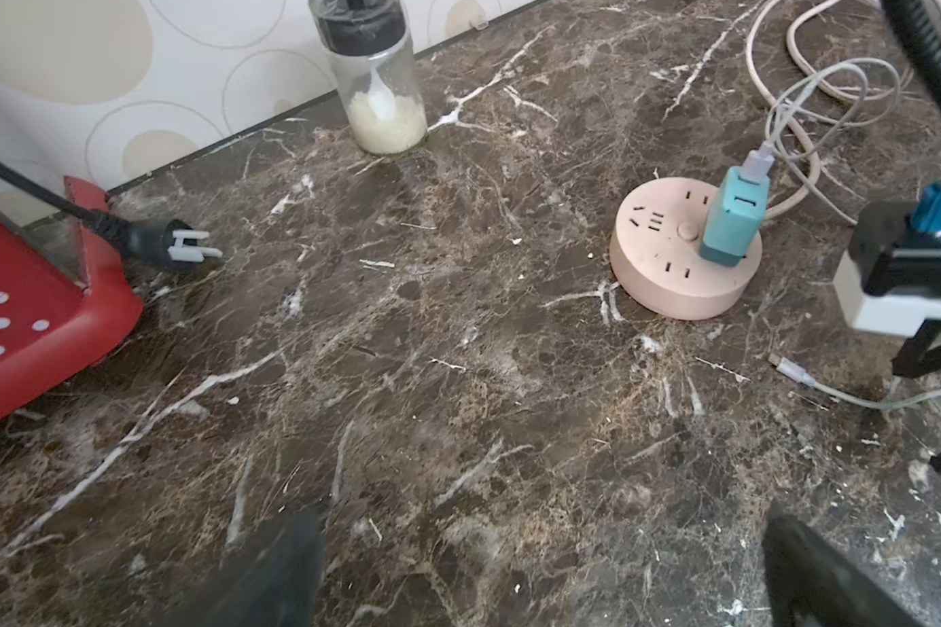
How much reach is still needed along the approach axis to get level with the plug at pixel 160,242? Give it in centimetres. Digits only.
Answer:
21.6
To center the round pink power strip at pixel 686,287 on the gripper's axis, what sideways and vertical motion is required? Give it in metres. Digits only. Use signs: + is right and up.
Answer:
[+0.095, -0.050]
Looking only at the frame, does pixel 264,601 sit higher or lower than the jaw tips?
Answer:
lower
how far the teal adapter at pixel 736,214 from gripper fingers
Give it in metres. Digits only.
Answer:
0.227
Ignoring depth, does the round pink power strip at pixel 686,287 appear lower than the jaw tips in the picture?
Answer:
no
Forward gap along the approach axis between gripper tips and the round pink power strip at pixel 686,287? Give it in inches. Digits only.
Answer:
7.8
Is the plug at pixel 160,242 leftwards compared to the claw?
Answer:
yes
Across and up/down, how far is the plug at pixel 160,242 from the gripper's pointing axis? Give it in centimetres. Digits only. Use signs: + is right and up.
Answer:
[-24.8, -2.8]
